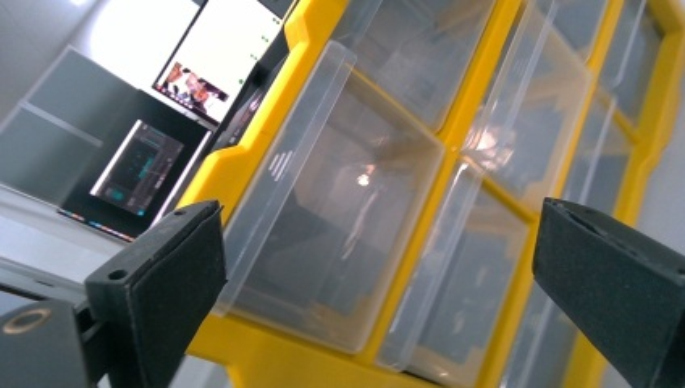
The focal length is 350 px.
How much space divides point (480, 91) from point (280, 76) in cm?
11.9

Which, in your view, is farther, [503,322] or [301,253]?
[503,322]

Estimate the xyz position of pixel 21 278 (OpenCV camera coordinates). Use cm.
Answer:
(-96.8, 25.6, 104.9)

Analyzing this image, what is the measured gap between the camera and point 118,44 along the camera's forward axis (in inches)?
121.87

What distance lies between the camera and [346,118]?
15.8 centimetres

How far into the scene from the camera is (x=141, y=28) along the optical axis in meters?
3.172

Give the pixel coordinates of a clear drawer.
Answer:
(340, 210)

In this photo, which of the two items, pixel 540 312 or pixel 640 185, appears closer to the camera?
pixel 540 312

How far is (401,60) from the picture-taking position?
17.9 centimetres

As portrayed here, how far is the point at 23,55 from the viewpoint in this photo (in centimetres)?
260.0

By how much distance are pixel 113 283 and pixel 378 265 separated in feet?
0.409

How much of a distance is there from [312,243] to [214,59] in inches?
62.40

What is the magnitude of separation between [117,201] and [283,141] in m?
1.383

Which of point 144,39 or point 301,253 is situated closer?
point 301,253

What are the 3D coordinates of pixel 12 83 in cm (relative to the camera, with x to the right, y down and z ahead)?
(-246.1, -82.3, 259.2)

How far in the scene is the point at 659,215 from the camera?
280mm

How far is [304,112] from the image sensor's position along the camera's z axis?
0.145 m

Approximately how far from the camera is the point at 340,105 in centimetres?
15.7
